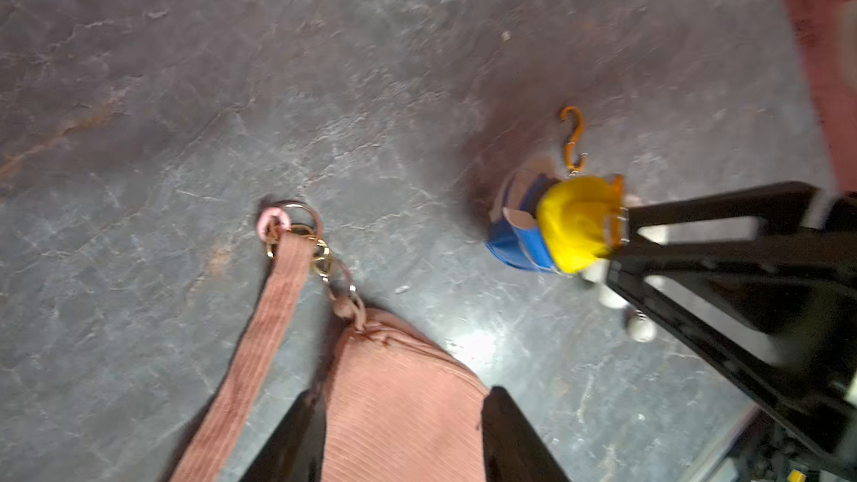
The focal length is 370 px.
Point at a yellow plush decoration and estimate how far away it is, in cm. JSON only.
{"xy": [579, 205], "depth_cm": 21.2}
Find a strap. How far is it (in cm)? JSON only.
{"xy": [207, 451], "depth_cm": 20.9}
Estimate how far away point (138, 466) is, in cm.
20.3
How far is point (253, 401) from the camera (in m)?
0.23
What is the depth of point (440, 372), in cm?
24.2
